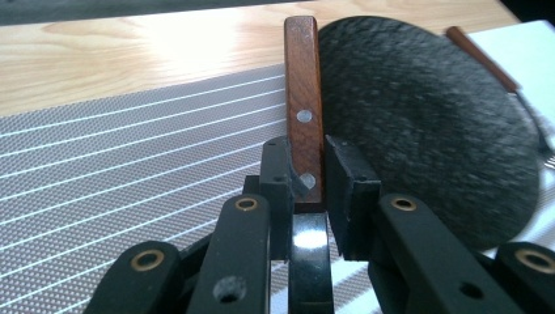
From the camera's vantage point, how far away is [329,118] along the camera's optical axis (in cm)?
20.1

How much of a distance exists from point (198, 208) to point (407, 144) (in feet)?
0.523

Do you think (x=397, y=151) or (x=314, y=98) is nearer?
(x=314, y=98)

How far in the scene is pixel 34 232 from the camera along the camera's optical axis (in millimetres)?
141

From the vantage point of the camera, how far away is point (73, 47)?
0.721 feet

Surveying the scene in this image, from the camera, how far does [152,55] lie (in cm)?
23.5

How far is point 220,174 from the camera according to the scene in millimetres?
179

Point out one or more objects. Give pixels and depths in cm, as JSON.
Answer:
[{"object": "fork", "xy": [484, 59], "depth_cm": 29.2}, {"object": "brown riveted wooden handle", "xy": [301, 84], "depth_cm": 11.7}, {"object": "plate", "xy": [426, 118], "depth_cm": 23.5}]

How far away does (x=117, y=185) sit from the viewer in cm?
16.0

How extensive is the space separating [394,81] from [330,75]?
0.065m

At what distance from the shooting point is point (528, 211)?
199mm

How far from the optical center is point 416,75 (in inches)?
10.04

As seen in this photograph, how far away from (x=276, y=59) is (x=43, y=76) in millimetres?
183

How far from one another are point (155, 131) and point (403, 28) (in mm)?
237

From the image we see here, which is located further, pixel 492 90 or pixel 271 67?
pixel 492 90

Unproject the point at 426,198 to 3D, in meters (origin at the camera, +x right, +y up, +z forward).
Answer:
(0.102, -0.028, 0.195)

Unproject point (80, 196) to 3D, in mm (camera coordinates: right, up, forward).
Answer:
(-107, -22, 153)

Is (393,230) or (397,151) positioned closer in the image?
(393,230)
